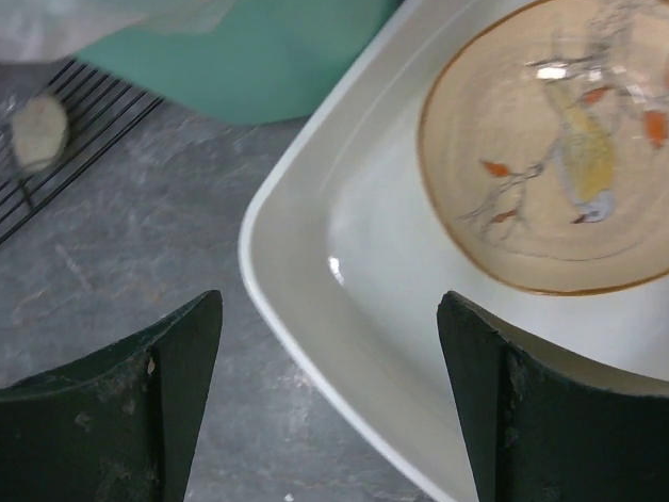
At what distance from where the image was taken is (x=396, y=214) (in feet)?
1.07

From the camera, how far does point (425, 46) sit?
10.98 inches

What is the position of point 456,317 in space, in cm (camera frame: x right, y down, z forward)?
(3.7, 2.0, 12.8)

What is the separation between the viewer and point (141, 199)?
0.40 meters

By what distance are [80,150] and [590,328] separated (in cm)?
48.3

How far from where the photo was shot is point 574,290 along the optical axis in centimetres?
26.7

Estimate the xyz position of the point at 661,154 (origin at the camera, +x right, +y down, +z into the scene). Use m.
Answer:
(0.211, -0.063, 0.265)

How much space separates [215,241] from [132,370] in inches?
11.95

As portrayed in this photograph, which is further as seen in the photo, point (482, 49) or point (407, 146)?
point (407, 146)

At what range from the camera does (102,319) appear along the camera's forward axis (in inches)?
16.32

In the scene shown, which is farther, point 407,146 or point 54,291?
point 54,291

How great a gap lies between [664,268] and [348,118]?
219 mm

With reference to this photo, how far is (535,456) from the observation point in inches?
3.13

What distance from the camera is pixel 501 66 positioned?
0.950ft

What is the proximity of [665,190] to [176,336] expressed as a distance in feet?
0.99

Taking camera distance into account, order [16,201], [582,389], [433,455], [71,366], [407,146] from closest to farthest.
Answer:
[582,389], [71,366], [433,455], [407,146], [16,201]

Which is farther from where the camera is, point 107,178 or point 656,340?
point 107,178

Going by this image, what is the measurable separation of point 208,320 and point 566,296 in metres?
0.26

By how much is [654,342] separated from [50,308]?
0.54m

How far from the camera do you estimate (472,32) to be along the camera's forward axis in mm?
292

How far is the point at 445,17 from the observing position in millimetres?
270

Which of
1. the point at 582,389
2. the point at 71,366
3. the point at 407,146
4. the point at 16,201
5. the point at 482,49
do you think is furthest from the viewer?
the point at 16,201

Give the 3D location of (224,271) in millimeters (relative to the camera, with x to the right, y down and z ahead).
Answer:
(-99, 18, 375)
